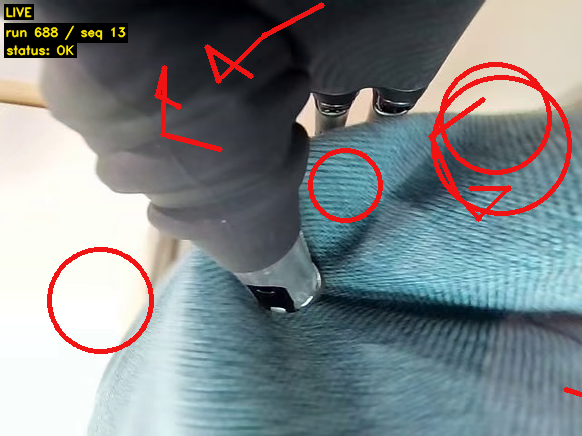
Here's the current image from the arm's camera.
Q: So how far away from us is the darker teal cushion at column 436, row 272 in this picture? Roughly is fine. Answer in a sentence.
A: The darker teal cushion at column 436, row 272 sits about 0.08 m away.
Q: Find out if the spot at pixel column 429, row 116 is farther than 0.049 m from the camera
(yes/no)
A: Yes.
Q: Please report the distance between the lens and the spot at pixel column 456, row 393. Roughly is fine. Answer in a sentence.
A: It's roughly 0.07 m from the lens.
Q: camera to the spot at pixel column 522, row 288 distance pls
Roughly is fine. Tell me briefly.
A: About 0.08 m from the camera.
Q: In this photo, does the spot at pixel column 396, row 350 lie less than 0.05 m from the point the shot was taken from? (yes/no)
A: No.
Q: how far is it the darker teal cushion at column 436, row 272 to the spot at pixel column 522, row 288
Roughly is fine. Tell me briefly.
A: Roughly 0.02 m in a straight line.
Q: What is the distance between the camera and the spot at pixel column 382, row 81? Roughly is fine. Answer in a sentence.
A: The depth is 0.08 m.
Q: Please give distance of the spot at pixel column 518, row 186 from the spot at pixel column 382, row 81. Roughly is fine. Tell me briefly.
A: Approximately 0.05 m.
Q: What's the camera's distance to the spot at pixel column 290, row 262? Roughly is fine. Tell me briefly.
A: Looks like 0.08 m.
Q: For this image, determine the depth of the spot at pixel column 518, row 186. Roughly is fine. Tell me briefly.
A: About 0.08 m.
